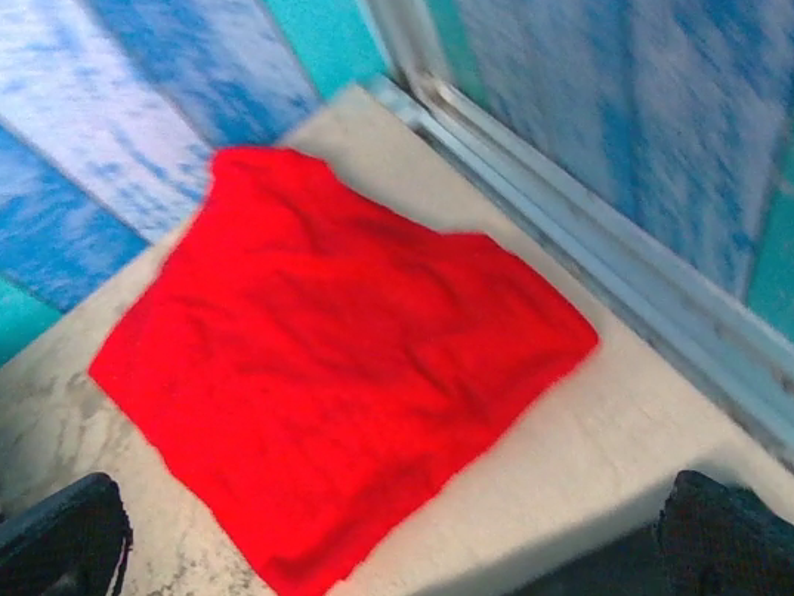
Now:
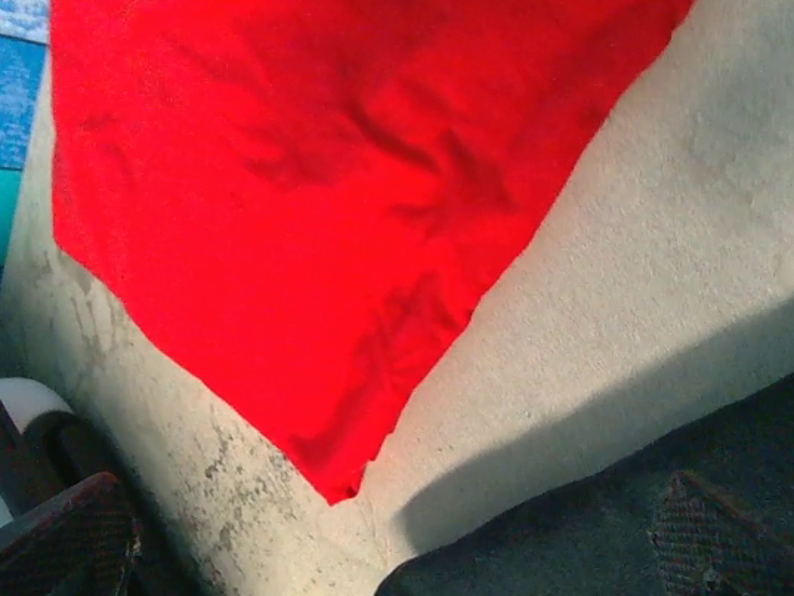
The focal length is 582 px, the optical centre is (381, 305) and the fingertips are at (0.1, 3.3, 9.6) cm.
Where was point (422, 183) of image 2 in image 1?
[438, 400]
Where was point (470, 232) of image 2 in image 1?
[462, 434]
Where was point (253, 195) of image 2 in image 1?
[316, 379]
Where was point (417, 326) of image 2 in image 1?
[409, 484]
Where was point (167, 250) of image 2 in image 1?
[219, 399]
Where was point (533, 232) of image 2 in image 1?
[493, 443]
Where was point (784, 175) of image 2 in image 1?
[620, 444]
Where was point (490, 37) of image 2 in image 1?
[493, 340]
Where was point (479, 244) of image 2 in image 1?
[464, 442]
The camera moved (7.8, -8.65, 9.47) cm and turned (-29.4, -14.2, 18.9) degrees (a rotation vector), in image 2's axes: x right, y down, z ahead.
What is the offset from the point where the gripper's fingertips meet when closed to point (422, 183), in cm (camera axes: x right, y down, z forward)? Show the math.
Same point in image 1: (438, 400)
Lens distortion: small
Corrected for the turn = (438, 400) rotated by (29.4, 14.2, -18.9) degrees = (578, 38)
Shift in x = 578 - 422 = 156 px
Pixels from centre = 578 - 381 = 197 px
Depth = (focal length * move right - pixels from centre * move ahead) / shift = (582 * 7.8 - 197 * 9.47) / 156 = (4539.6 - 1865.59) / 156 = 2674.01 / 156 = 17.1 cm
Right of the camera = (x - centre x) * depth / focal length = (422 - 381) * 17.1 / 582 = 1.2 cm
Down from the camera = (y - centre y) * depth / focal length = (183 - 305) * 17.1 / 582 = -3.6 cm
From the fingertips = (right, down, depth) - fingertips = (1.2, -3.6, 17.1) - (0.1, 3.3, 9.6) = (1.1, -6.9, 7.5) cm
Between the fingers? no
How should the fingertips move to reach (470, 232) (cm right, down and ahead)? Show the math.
Same point in image 1: (462, 434)
Lens distortion: small
Corrected for the turn = (462, 434) rotated by (29.4, 14.2, -18.9) degrees = (613, 66)
Shift in y = 66 - 232 = -166 px
Pixels from centre = 66 - 305 = -239 px
Depth = (focal length * move down - pixels from centre * move ahead) / shift = (582 * (-8.65) - (-239) * 9.47) / (-166) = (-5034.3 - (-2263.33)) / (-166) = -2770.97 / (-166) = 16.7 cm
Right of the camera = (x - centre x) * depth / focal length = (470 - 381) * 16.7 / 582 = 2.6 cm
Down from the camera = (y - centre y) * depth / focal length = (232 - 305) * 16.7 / 582 = -2.1 cm
From the fingertips = (right, down, depth) - fingertips = (2.6, -2.1, 16.7) - (0.1, 3.3, 9.6) = (2.5, -5.4, 7.1) cm
Between the fingers? no
